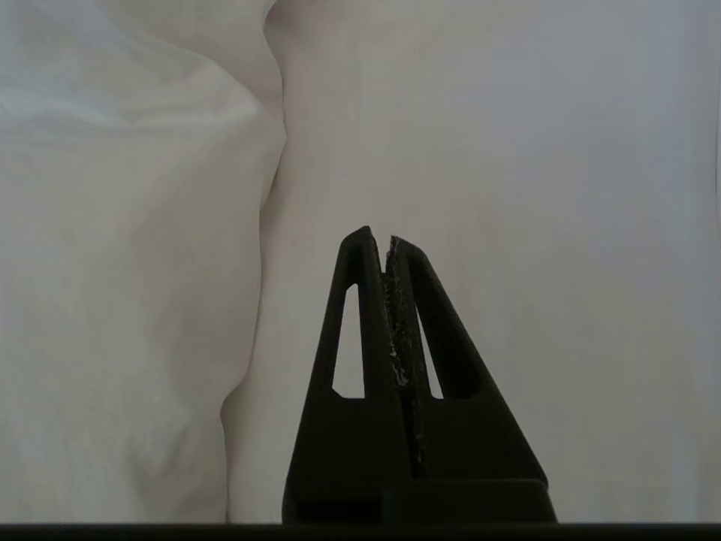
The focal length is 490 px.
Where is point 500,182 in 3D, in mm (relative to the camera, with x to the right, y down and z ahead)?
(60, -38, 209)

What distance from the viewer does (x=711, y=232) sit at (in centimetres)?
17.6

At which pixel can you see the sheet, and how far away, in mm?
(505,187), 207 mm

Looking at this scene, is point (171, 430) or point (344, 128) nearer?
point (171, 430)

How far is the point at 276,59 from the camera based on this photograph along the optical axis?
0.26 meters

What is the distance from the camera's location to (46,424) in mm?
188

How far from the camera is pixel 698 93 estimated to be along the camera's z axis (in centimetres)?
18.5

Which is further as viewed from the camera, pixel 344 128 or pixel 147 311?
pixel 344 128

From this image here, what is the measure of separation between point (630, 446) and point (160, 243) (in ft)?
0.66

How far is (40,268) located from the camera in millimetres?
190

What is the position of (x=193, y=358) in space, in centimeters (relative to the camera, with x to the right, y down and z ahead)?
(-7.1, 3.8, 20.4)

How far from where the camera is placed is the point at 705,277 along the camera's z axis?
17.5cm

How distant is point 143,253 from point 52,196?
0.151ft

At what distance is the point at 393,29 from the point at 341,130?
0.06 meters

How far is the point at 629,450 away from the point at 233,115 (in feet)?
0.71

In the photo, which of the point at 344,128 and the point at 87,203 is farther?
the point at 344,128

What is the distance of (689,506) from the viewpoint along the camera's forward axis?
0.18m

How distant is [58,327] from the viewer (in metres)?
0.19
